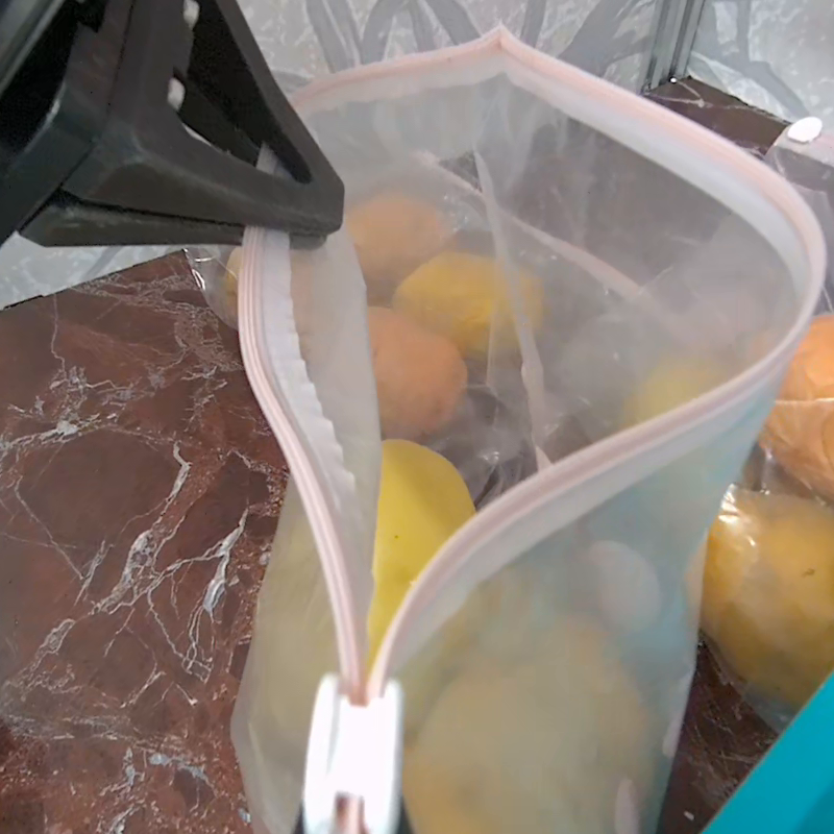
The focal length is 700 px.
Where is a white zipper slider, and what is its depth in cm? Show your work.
Pixel: (359, 735)
Edge pixels: (307, 759), (399, 768)
Span in the image = sqrt((399 - 307)**2 + (768 - 759)**2) = 92 px
Actual span ~ 1.2 cm
Depth = focal length * actual span / span in the image = 700 * 1.2 / 92 = 9.1 cm
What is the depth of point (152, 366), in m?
0.442
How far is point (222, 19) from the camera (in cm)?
16.3
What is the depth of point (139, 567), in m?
0.343
